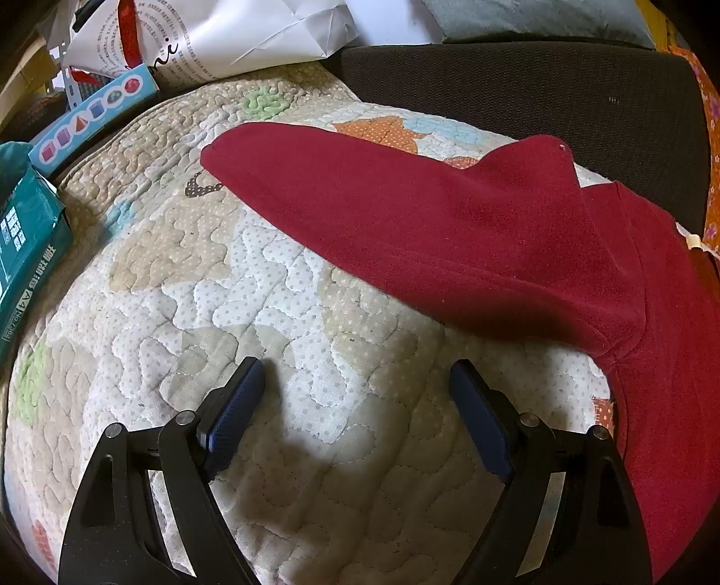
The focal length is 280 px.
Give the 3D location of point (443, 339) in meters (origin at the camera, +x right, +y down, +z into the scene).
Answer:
(0.039, 0.020, 0.120)

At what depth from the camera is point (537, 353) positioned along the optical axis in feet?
0.365

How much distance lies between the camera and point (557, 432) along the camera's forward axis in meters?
0.065

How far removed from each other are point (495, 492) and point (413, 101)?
0.416 meters

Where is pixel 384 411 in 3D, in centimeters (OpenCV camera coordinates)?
(1.1, 4.5, 10.1)

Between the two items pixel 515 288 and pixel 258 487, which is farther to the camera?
pixel 515 288

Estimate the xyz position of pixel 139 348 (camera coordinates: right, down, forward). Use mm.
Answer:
(-111, 27, 108)

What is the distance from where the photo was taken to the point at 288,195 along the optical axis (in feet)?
0.542

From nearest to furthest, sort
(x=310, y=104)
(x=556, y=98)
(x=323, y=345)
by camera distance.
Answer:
(x=323, y=345), (x=556, y=98), (x=310, y=104)

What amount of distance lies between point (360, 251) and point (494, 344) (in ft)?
0.260

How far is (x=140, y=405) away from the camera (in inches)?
3.56

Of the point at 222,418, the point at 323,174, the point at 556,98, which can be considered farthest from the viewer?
the point at 556,98

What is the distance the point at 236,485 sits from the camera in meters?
0.080

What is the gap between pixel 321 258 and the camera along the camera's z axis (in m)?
0.145

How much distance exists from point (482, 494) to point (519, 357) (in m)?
0.065

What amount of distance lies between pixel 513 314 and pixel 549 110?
12.42 inches

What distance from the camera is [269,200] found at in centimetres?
16.6

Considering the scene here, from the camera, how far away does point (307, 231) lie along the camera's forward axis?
0.149m

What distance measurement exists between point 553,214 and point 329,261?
0.383 feet

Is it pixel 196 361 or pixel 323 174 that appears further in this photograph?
pixel 323 174

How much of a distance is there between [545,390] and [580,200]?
0.095 m

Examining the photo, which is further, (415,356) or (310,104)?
(310,104)

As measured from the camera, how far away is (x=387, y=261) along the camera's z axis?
0.429 feet
